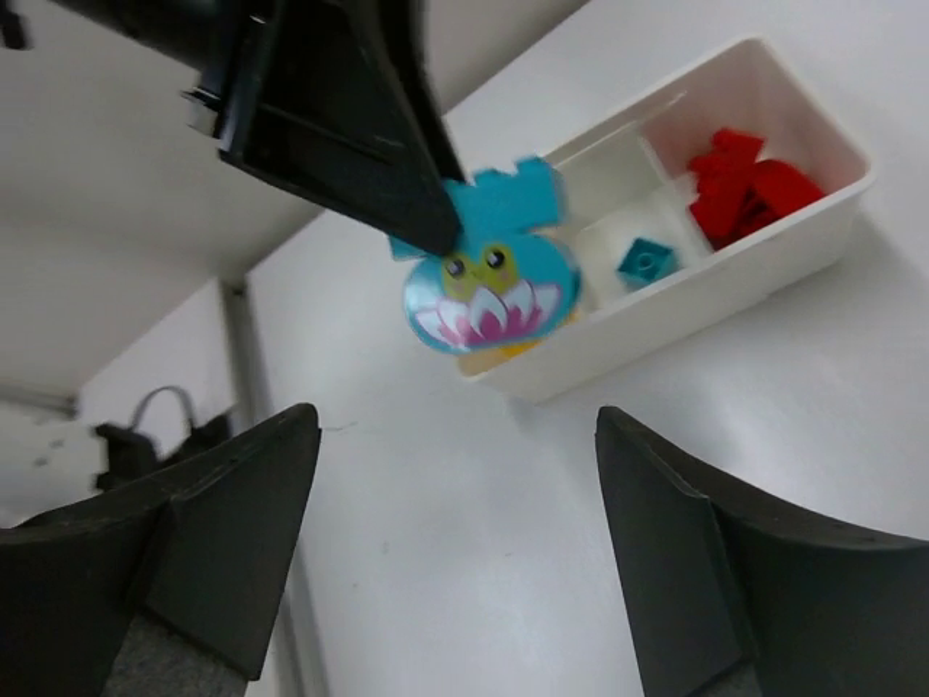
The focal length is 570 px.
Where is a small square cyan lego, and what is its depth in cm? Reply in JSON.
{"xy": [649, 260], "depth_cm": 41.5}
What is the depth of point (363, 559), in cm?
46.6
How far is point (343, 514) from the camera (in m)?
0.492
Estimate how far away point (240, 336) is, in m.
0.656
